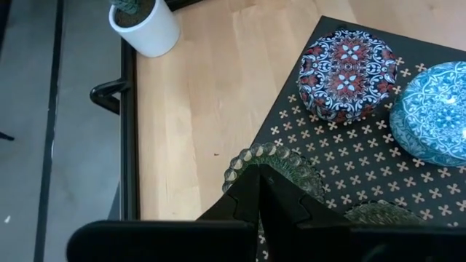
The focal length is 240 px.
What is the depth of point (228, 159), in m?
0.346
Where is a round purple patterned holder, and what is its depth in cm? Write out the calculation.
Location: (348, 63)
Endpoints: (300, 67), (393, 85)
Apparent span = sqrt((393 - 300)^2 + (85 - 67)^2) = 95 px
Real span ≈ 6.0 cm
Distance = focal length * real span / apparent span = 240 * 6.0 / 95 = 15.2 cm
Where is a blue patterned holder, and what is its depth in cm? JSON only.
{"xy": [434, 108], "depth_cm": 13.9}
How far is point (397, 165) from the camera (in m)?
0.170
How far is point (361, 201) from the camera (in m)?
0.170
